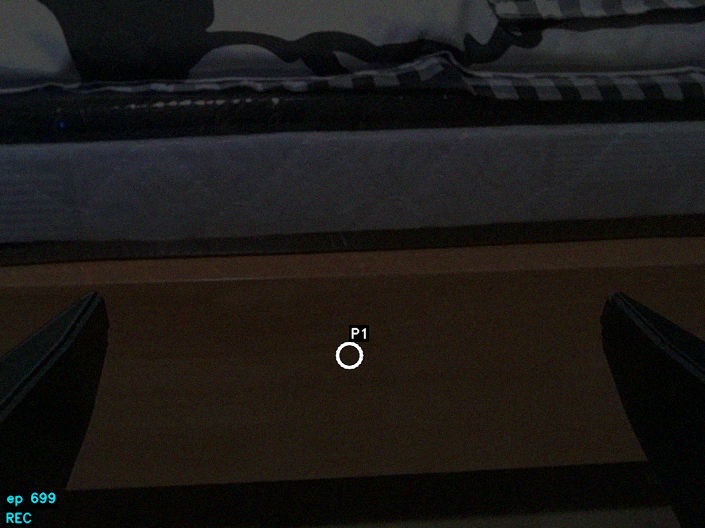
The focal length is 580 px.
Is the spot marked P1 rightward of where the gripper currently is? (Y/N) Y
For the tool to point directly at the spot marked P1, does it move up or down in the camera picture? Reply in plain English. Nudge it down.
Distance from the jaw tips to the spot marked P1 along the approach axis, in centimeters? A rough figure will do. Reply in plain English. 15 cm or so.
